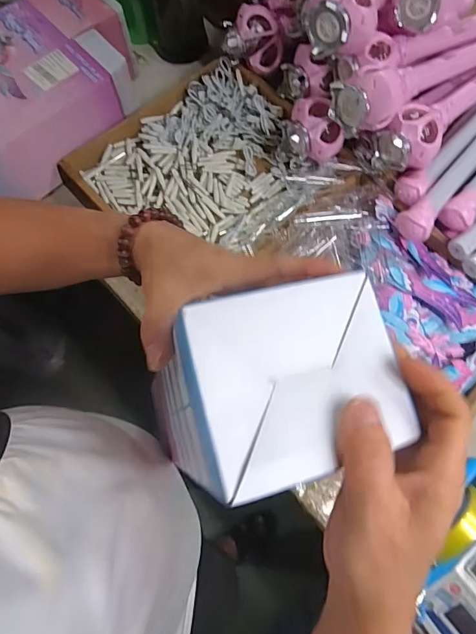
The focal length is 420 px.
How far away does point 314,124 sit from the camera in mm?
633

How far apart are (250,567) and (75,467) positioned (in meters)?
1.019

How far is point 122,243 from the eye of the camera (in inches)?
11.80

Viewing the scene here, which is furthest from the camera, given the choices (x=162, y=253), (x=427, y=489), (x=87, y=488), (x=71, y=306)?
(x=71, y=306)

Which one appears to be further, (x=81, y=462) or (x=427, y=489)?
(x=81, y=462)

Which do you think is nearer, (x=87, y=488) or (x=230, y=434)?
(x=230, y=434)

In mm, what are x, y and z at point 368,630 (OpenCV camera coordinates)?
(62, 146, 203)

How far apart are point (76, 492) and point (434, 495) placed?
23.1 cm

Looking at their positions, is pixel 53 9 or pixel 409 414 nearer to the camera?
pixel 409 414

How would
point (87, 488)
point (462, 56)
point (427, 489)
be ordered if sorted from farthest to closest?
point (462, 56), point (87, 488), point (427, 489)

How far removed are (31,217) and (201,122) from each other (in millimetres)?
530

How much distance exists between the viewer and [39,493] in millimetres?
280

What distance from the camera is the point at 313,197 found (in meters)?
0.655

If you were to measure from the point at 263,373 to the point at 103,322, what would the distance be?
3.512ft

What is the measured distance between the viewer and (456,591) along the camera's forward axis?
1.652ft

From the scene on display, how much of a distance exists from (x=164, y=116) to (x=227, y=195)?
0.198 meters

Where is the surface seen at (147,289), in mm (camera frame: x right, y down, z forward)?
(-55, -18, 266)

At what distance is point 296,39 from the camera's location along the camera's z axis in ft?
2.254

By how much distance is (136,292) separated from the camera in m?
0.676

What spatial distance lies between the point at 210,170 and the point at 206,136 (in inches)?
2.74

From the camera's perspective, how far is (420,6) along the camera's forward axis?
596mm

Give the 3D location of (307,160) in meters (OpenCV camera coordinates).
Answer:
(0.123, -0.274, 0.695)

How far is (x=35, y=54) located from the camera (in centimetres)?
65.1
